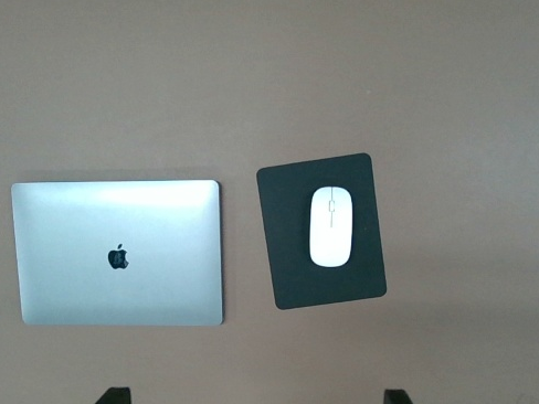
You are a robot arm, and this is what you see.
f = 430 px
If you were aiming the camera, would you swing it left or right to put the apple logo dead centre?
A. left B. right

A. left

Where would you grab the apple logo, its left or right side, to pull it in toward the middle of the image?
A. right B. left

A. right

